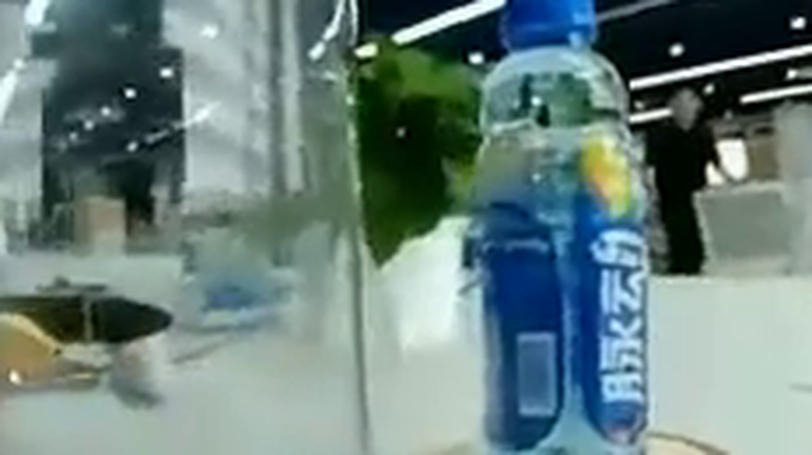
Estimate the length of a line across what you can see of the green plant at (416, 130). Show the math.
True size ~ 17.7 cm
Edge pixels: (416, 50), (416, 236)
Apparent size = 236 - 50 = 186 px
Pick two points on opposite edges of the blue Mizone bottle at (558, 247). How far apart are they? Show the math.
True size ~ 6.6 cm
Edge pixels: (478, 249), (646, 246)
Apparent size = sqrt((646 - 478)**2 + (249 - 246)**2) = 168 px
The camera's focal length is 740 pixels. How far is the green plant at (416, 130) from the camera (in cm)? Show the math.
Depth = focal length * true size / apparent size = 740 * 17.7 / 186 = 70.4 cm
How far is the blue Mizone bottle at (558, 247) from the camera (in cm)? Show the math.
Depth = focal length * true size / apparent size = 740 * 6.6 / 168 = 29.1 cm
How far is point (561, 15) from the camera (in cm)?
28.8
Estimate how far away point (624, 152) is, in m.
0.27
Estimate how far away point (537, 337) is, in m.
0.27
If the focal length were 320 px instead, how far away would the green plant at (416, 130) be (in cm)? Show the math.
Depth = focal length * true size / apparent size = 320 * 17.7 / 186 = 30.5 cm
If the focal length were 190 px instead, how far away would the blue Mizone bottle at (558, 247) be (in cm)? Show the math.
Depth = focal length * true size / apparent size = 190 * 6.6 / 168 = 7.5 cm
